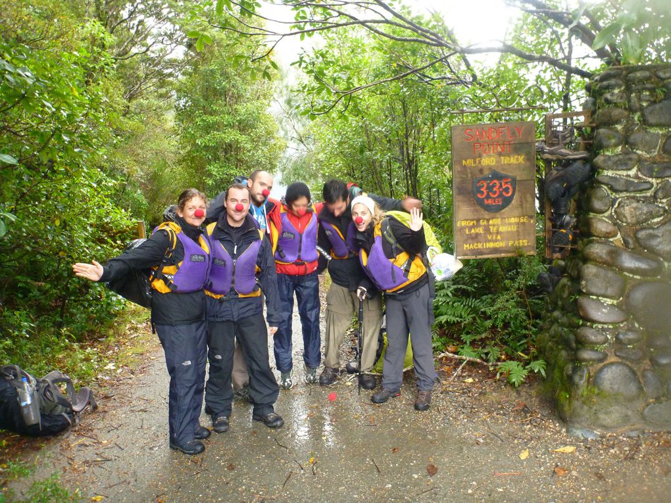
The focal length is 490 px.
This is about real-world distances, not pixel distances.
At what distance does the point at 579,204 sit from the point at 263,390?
127 inches

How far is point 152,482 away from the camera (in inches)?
140

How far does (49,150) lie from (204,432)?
2653 millimetres

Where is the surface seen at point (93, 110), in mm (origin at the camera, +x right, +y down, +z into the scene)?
(-2903, -1694, 5812)

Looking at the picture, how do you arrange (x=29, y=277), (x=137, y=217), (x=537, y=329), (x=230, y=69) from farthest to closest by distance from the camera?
(x=230, y=69), (x=137, y=217), (x=29, y=277), (x=537, y=329)

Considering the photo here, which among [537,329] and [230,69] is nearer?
[537,329]

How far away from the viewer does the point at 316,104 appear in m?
6.93

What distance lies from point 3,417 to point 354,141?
6.80 metres

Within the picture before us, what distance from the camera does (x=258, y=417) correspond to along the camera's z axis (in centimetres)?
438

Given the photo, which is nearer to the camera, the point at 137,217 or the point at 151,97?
the point at 137,217

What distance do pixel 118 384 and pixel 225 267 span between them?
2.58 metres

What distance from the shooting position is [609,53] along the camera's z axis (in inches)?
161

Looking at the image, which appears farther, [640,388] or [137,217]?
[137,217]

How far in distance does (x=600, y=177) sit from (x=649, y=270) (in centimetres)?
83

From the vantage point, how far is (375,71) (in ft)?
23.4

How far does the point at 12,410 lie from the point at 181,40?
18.2 metres

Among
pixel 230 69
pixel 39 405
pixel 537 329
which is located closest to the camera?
pixel 39 405

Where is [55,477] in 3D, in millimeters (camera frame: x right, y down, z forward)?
(-1953, 1579, 3387)

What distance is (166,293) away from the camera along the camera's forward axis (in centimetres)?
383

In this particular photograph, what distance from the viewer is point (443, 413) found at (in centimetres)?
434

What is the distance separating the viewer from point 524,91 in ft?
17.5

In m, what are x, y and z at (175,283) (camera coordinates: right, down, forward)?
(-1.25, 0.25, 3.80)

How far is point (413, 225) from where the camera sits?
4203mm
